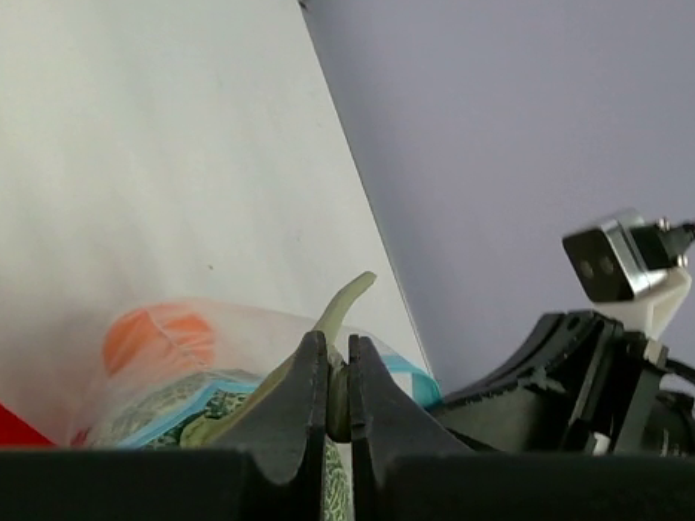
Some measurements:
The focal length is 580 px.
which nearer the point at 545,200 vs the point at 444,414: the point at 444,414
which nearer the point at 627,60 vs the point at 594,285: the point at 594,285
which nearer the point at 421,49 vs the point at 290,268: the point at 290,268
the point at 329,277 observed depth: 0.70 metres
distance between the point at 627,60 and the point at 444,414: 0.62 metres
